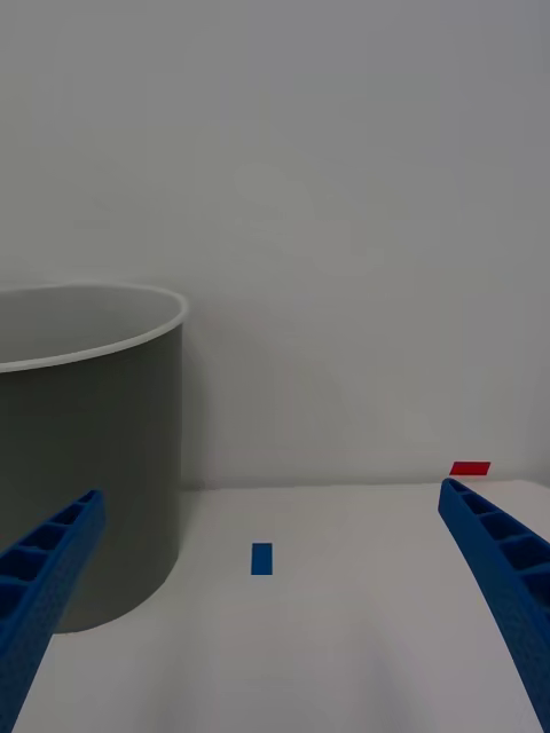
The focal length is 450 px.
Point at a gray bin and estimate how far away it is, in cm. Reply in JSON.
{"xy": [86, 458], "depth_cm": 28.1}
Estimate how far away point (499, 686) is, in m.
0.304
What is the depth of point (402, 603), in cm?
36.6
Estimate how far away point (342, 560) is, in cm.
40.8
